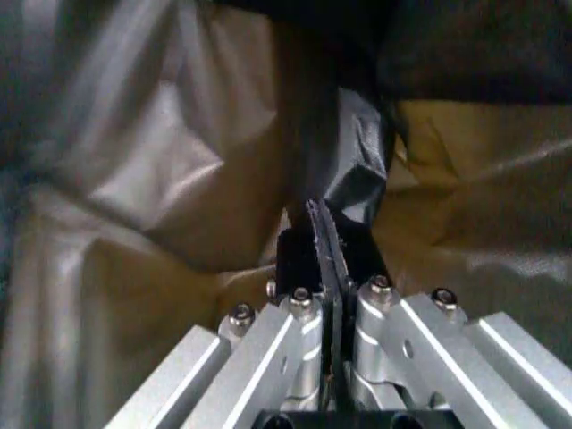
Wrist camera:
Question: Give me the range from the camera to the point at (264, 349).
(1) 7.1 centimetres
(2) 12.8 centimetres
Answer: 1

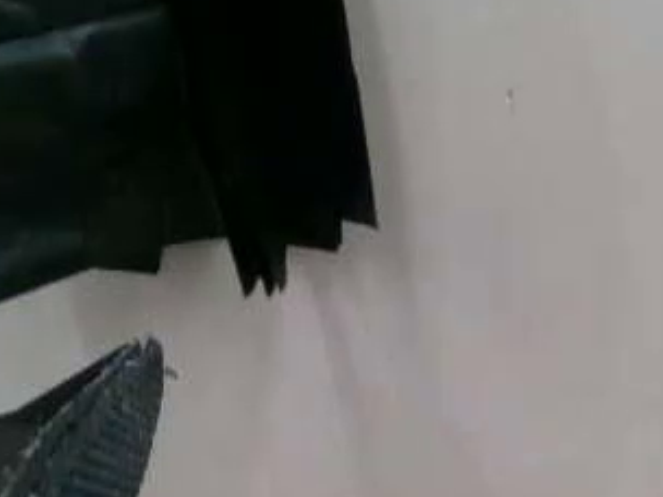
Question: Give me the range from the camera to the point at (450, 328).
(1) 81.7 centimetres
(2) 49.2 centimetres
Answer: 2

